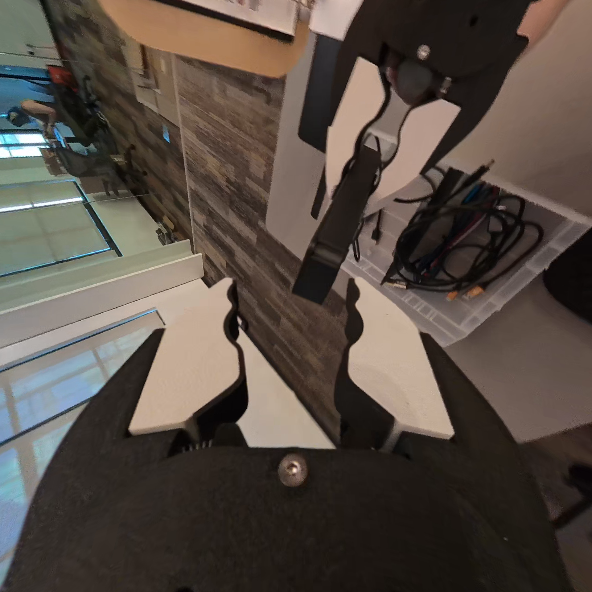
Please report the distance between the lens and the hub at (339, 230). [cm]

about 14.3cm

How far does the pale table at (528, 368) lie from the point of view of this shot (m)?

about 0.391m

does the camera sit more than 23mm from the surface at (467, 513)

yes

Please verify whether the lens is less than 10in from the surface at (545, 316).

no

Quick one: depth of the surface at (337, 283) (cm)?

about 63.1cm

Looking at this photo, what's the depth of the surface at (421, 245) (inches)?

about 17.2in

